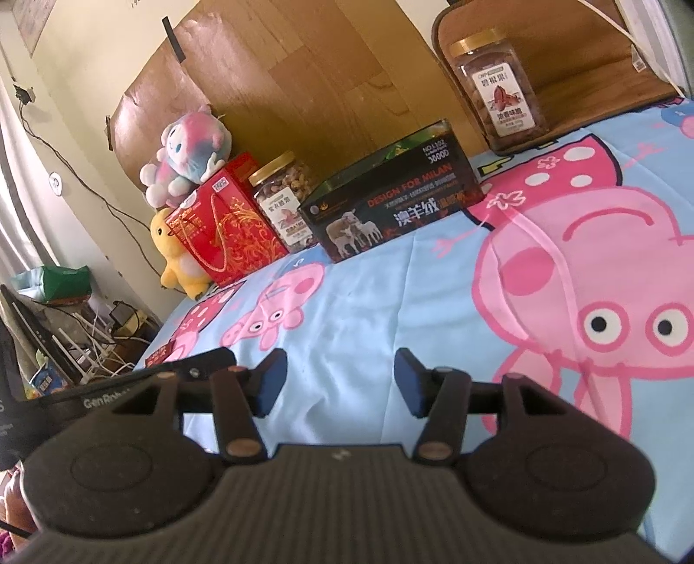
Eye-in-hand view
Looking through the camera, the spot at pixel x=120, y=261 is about 760 mm away.
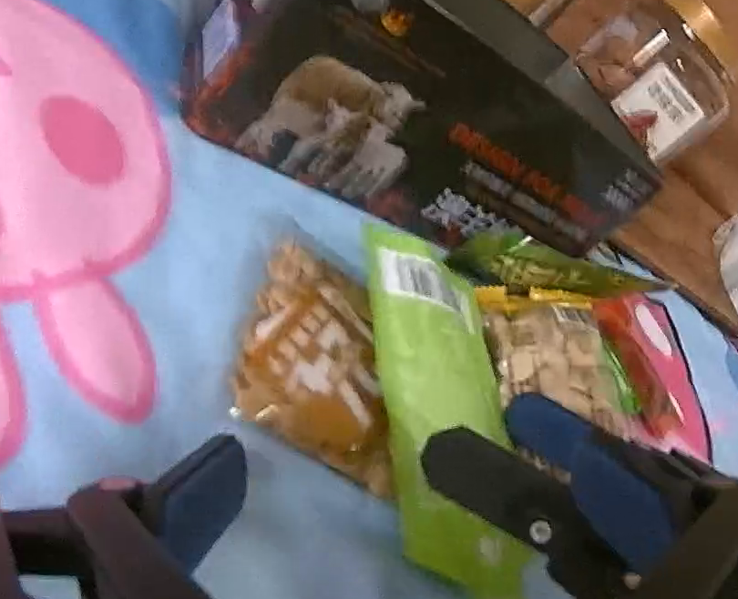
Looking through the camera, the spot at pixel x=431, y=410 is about 191 mm away.
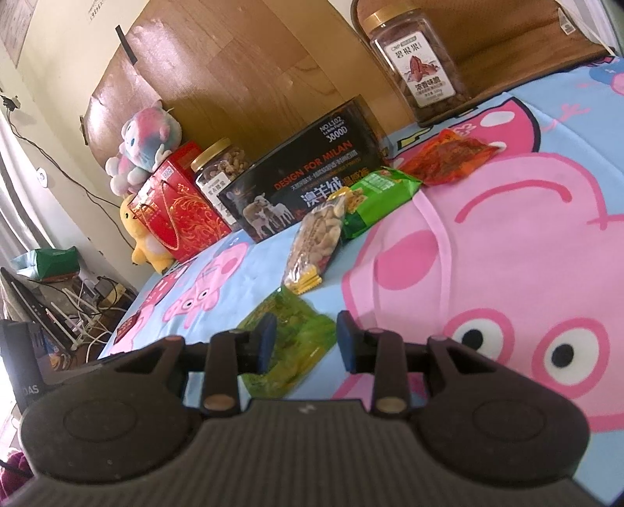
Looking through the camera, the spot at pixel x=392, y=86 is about 417 mm away.
